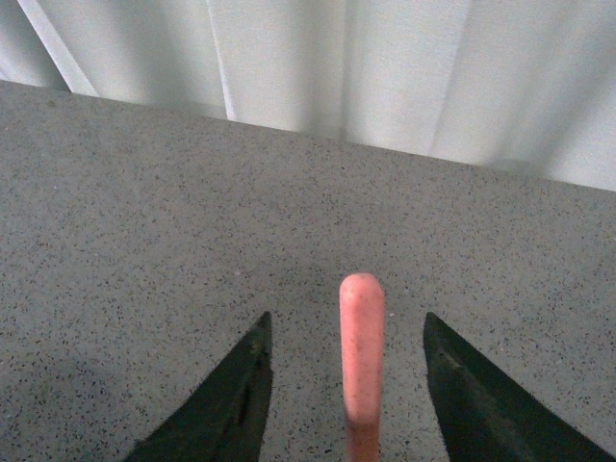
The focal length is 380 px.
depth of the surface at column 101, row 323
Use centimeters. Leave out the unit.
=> 28.1
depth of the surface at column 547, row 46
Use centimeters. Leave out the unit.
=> 29.1
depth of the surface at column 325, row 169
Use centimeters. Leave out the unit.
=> 36.4
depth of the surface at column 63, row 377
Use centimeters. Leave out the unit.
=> 25.9
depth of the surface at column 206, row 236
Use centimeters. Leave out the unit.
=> 32.4
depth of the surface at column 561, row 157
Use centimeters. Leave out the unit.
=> 35.3
